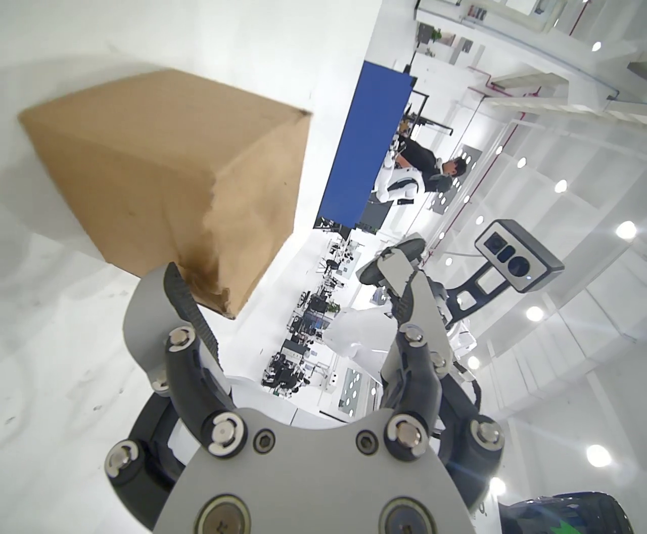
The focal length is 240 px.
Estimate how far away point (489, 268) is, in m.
0.237
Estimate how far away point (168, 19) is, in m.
0.105
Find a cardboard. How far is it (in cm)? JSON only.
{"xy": [169, 166], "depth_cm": 7.3}
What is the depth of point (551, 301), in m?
4.858
